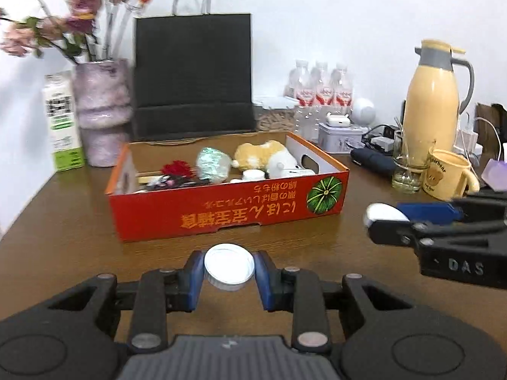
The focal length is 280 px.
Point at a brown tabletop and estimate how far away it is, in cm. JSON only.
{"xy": [43, 222], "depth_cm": 39.1}
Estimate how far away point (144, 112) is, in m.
0.580
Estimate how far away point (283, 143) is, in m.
0.586
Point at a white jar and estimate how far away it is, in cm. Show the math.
Position in the image: (229, 268)
Edges: (229, 243), (229, 291)
Size in the image = 291 - 243 = 48 px
Real size: about 2.6 cm
Distance = focal length * real size / size in the image = 280 * 2.6 / 48 = 15.2 cm
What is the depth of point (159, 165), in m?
0.545
